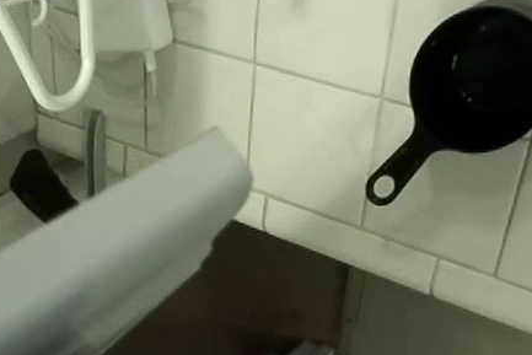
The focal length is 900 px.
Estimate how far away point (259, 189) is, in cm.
78.0
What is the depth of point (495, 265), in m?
0.68
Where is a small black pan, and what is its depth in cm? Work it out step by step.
Pixel: (487, 65)
Endpoints: (425, 40), (480, 152)
Apparent size = √((480 − 425)² + (152 − 40)²) = 125 px
True size ≈ 8.1 cm
Distance from the camera = focal length × true size / apparent size = 900 × 8.1 / 125 = 58.3 cm
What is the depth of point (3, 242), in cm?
89.4
